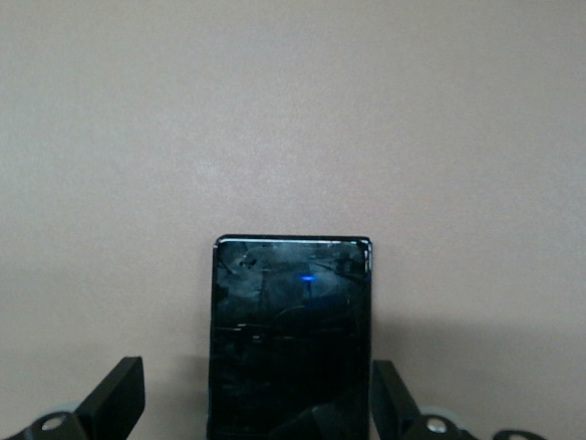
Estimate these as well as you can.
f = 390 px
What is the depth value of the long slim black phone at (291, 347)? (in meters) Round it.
0.17 meters
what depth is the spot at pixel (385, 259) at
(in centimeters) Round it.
18 centimeters
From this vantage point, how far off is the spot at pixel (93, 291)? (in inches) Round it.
7 inches
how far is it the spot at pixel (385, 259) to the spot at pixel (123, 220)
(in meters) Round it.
0.13 meters
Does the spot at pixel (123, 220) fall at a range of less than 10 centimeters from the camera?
no
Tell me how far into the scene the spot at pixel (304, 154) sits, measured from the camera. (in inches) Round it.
7 inches
